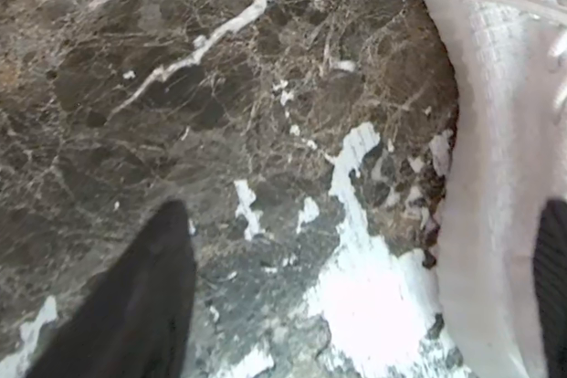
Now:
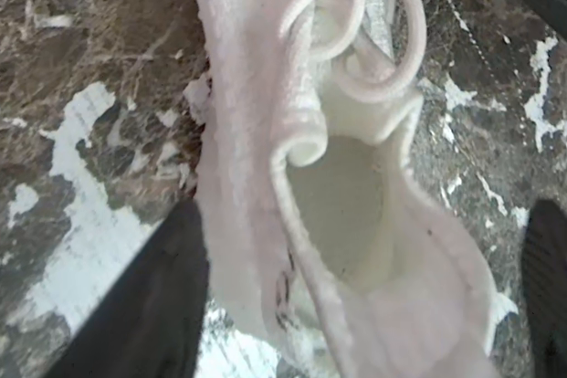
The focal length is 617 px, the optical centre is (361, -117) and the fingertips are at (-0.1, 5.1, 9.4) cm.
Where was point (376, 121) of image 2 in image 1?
out of view
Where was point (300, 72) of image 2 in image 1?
out of view
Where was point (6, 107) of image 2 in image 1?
[304, 129]
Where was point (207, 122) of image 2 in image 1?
[453, 174]
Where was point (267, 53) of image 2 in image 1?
[529, 120]
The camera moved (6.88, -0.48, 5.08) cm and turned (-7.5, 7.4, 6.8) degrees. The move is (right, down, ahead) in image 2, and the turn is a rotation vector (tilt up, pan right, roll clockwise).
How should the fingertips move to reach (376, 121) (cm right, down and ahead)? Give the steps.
In image 1: out of view, so can't triangulate
Depth ~ 18.0 cm
Right of the camera ~ 0.4 cm
Down from the camera ~ 6.5 cm
From the fingertips = (right, down, depth) - fingertips = (0.4, 6.5, 18.0) - (-0.1, 5.1, 9.4) = (0.5, 1.4, 8.6) cm
Is that point where the fingertips would close? no
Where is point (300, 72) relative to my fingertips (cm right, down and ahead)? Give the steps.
In image 1: out of view, so can't triangulate
Depth ~ 17.4 cm
Right of the camera ~ -1.7 cm
Down from the camera ~ 5.0 cm
From the fingertips = (right, down, depth) - fingertips = (-1.7, 5.0, 17.4) - (-0.1, 5.1, 9.4) = (-1.6, -0.1, 8.0) cm
Is that point where the fingertips would close? no
